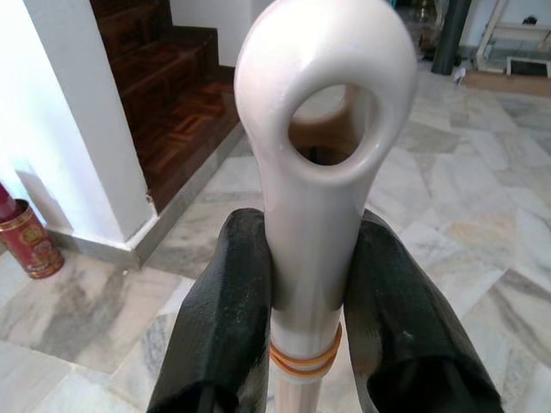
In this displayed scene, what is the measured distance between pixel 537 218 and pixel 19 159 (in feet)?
5.33

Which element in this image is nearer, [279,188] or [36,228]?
[279,188]

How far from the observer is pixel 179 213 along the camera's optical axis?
1.22 m

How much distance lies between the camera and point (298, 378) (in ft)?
0.35

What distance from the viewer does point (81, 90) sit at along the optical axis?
754 millimetres

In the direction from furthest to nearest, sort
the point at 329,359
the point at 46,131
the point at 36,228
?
the point at 36,228 → the point at 46,131 → the point at 329,359

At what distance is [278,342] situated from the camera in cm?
10.0

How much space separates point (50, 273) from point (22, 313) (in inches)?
5.03

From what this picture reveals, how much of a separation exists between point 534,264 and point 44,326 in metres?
1.42

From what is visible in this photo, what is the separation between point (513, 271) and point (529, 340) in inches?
9.01

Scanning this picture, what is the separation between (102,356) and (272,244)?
97.0 cm

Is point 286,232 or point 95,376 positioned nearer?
point 286,232

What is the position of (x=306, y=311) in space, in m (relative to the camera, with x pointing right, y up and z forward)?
(0.007, -0.027, 0.087)

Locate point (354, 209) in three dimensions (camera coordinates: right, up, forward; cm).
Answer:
(1.4, -0.1, 6.8)

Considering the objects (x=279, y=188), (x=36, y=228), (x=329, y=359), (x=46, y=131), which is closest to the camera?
(x=279, y=188)

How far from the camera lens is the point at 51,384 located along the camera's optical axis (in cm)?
81.9

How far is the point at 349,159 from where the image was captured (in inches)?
2.50

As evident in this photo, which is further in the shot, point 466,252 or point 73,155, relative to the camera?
point 466,252

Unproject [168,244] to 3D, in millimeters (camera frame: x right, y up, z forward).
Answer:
(-359, -129, 1134)

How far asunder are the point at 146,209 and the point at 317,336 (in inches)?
41.20

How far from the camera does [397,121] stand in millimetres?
62

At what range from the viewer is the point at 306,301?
8.4cm

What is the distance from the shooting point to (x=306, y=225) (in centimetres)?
6.8
